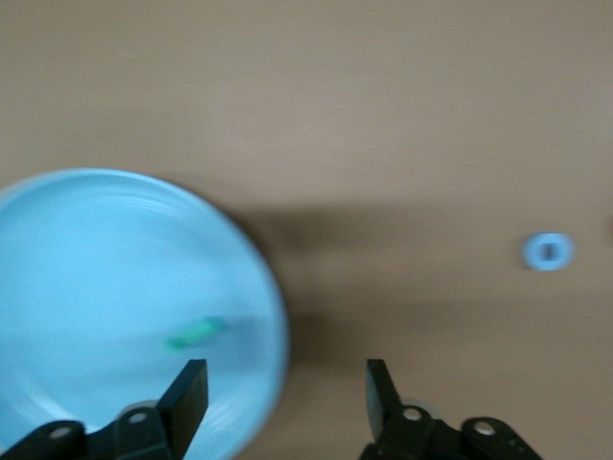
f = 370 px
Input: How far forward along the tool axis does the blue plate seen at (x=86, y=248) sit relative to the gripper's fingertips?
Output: I'd say 64 millimetres.
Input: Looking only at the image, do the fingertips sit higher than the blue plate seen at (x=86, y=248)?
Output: No.
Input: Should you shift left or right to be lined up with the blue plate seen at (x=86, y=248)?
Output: Hmm, left.
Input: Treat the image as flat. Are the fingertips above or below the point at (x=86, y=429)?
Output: In the image, the fingertips are above the point at (x=86, y=429).
